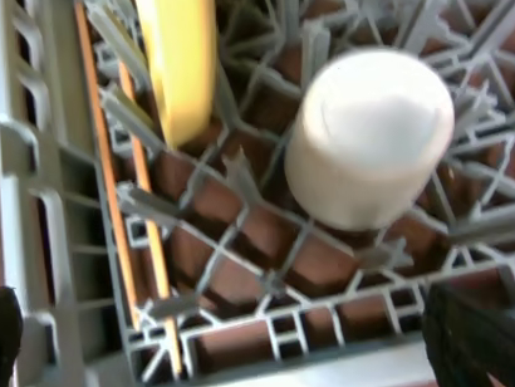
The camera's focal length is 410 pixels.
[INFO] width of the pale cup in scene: 6 cm
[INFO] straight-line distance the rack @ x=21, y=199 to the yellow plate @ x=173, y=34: 12 cm
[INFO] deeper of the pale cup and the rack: the rack
